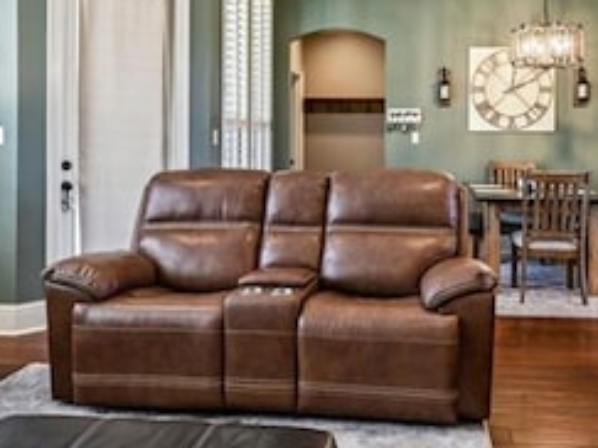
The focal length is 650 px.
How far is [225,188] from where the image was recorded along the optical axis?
136 inches

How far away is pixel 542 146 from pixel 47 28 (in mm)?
4839

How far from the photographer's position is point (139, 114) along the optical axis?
176 inches

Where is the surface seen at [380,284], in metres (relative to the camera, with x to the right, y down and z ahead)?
(0.40, 0.26, 3.13)

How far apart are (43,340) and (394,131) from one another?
13.5ft

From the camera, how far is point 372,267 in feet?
10.3

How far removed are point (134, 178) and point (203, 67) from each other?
0.92 m

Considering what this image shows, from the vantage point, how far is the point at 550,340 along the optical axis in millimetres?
3856

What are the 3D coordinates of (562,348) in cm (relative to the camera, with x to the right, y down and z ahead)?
(151, 68, 373)

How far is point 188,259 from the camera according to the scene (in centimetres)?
333

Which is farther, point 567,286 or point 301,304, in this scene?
point 567,286

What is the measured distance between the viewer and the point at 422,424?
2.81 metres

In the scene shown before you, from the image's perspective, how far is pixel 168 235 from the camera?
3.41 meters

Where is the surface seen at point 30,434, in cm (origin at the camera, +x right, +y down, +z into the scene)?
(-67, 52, 185)

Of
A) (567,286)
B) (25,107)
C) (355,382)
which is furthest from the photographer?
(567,286)

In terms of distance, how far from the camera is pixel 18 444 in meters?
1.80

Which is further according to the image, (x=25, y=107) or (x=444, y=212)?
(x=25, y=107)

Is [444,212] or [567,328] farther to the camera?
[567,328]

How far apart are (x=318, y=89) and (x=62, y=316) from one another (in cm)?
651

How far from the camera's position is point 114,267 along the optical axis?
314 cm

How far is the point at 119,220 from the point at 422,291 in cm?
240

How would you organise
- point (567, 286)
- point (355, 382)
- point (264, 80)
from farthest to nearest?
point (264, 80) > point (567, 286) > point (355, 382)

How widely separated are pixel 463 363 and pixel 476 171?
434 centimetres
